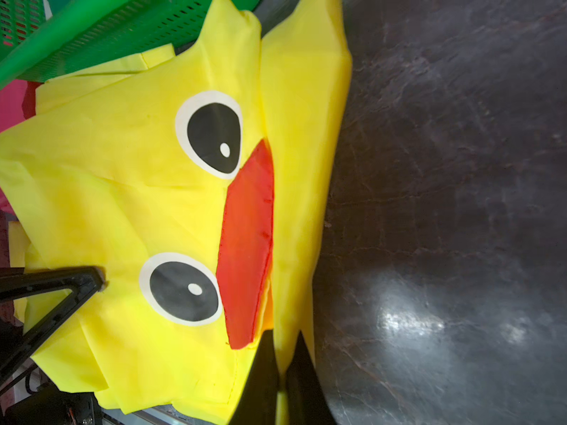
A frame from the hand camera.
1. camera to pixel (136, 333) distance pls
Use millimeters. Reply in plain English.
The photo places pixel (136, 333) at a depth of 175 mm.
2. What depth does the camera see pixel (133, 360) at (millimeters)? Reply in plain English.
The camera sees pixel (133, 360) at a depth of 179 mm.
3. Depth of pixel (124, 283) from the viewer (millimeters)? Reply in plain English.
Relative to the camera, pixel (124, 283) sits at a depth of 168 mm.
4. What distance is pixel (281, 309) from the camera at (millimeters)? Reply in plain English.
From where the picture was taken, pixel (281, 309) is about 79 mm away.
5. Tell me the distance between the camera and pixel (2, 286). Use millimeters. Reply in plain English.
Seen from the camera, pixel (2, 286) lies at a depth of 135 mm.
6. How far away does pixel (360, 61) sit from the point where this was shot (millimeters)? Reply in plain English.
Looking through the camera, pixel (360, 61) is about 158 mm away.
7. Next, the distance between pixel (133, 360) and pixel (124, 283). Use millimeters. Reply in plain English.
Straight-line distance, pixel (133, 360) to pixel (124, 283): 58 mm.
